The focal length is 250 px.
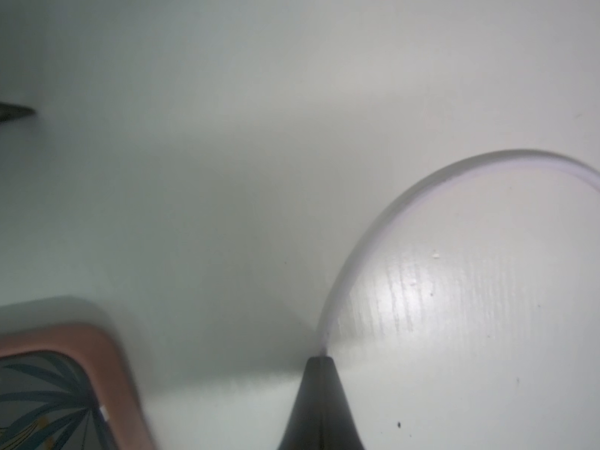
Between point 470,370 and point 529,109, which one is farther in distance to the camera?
point 470,370

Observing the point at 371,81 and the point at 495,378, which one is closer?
the point at 371,81

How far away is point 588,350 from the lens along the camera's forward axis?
0.099m

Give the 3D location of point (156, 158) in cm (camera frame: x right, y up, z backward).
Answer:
(-4.4, 1.9, -8.2)

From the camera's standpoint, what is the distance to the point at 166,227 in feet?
0.285

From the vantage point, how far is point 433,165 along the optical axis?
0.272 feet

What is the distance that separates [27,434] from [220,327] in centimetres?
7.2

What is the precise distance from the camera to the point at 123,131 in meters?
0.080

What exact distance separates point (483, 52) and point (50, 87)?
0.429 ft

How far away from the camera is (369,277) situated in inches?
3.60

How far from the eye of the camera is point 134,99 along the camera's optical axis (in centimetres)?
7.9

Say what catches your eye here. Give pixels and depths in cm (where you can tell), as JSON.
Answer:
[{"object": "charging cable", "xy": [520, 156]}, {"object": "pink-cased flat phone", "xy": [36, 370], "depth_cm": 9.0}]

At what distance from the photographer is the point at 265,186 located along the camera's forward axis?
0.276 ft

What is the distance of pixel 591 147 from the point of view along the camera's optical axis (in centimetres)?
8.2

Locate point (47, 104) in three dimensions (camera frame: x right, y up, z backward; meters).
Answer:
(-0.073, 0.033, -0.079)

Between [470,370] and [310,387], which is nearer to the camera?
[310,387]

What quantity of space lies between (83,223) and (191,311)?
0.140 ft

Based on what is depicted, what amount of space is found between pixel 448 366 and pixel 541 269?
0.052 metres
